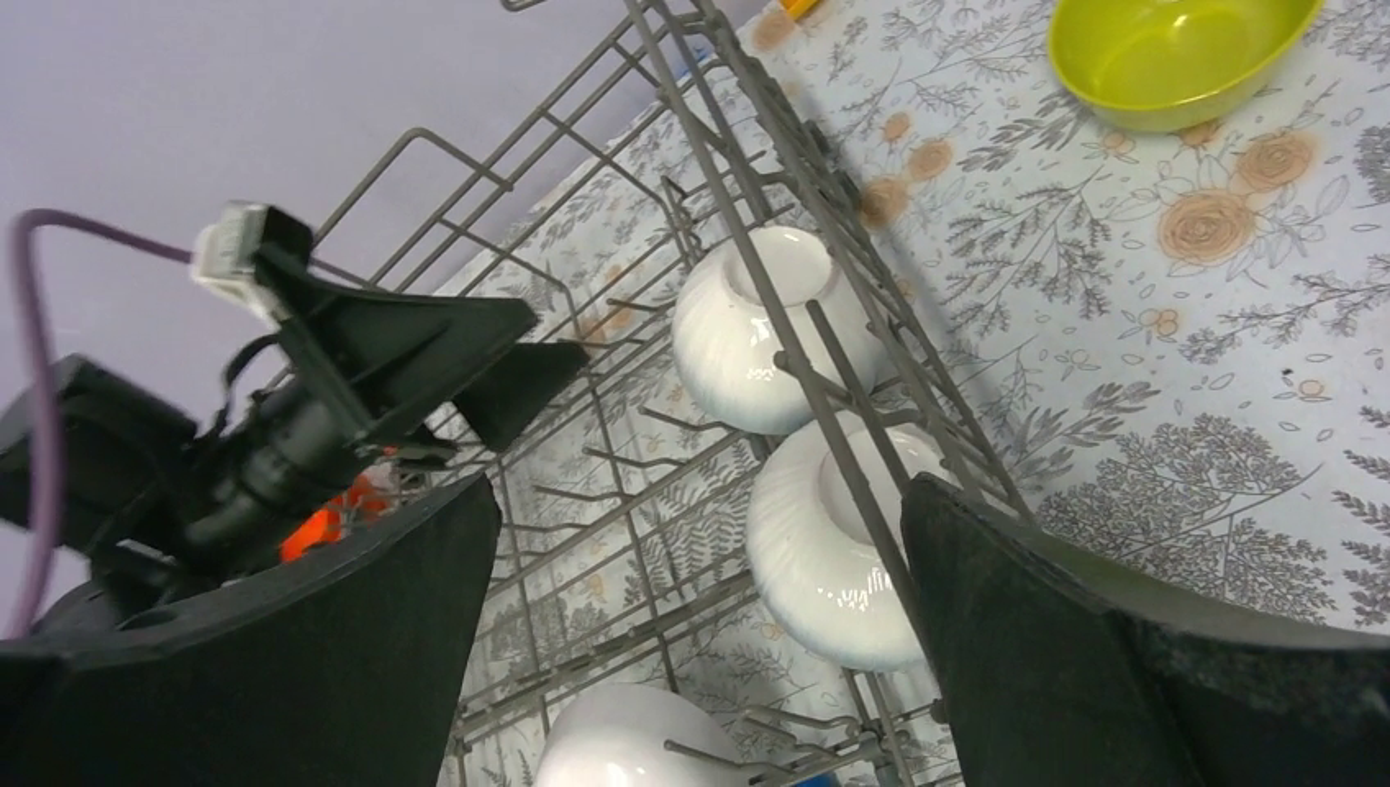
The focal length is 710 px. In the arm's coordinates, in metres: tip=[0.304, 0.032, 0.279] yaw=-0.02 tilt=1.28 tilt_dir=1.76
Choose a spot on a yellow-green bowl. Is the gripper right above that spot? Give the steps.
Yellow-green bowl: at (1166, 61)
Where the gripper would land: (1019, 582)
Gap right in the image ~ 0.115 m
Gap up in the image ~ 0.262 m
Image right, in the arm's axes = (cos(yaw), sin(yaw)) = (cos(-0.02), sin(-0.02)) = (1.000, -0.020)
Image up, in the arm's axes = (-sin(yaw), cos(yaw)) = (0.020, 1.000)
Move = gap right * image right + gap up * image up = 0.115 * (1.000, -0.020) + 0.262 * (0.020, 1.000) = (0.120, 0.260) m
Target = tip + move = (0.304, 0.032) + (0.120, 0.260) = (0.424, 0.292) m
Length of the move = sqrt(0.120**2 + 0.260**2) = 0.286 m
Lined up (within 0.02 m)? 0.286 >= 0.02, so no
